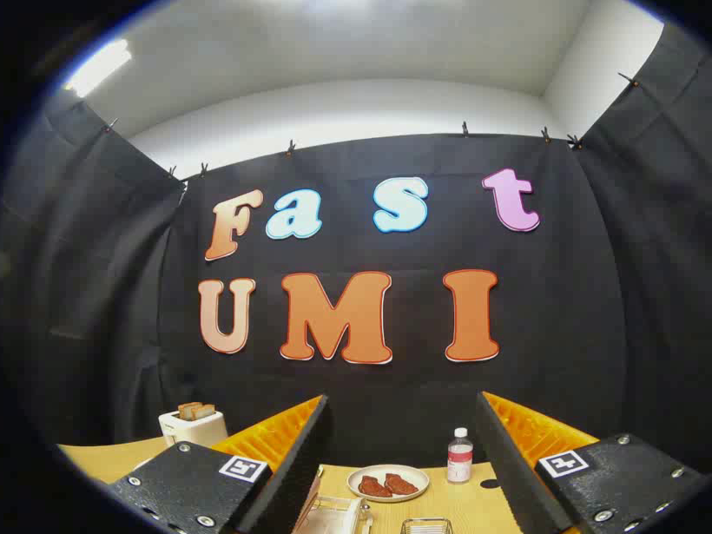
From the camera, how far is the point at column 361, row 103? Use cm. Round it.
145
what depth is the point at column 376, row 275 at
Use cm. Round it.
82
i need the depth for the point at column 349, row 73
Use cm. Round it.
155
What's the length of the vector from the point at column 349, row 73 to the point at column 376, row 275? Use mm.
1752
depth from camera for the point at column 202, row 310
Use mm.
944
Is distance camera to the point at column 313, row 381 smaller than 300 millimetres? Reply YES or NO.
NO
